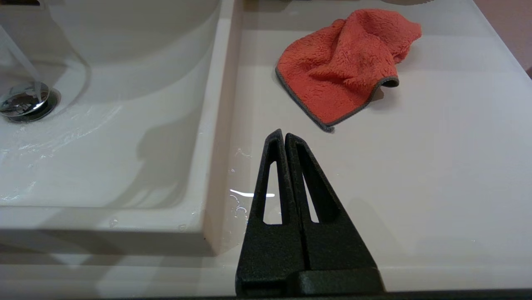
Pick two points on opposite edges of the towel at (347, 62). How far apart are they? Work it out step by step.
Real size ≈ 17.5 cm
Edge pixels: (293, 99), (409, 20)
Size in the image = √((409 - 293)² + (99 - 20)²) = 140 px
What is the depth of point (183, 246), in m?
0.205
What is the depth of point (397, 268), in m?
0.220
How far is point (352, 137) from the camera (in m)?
0.288
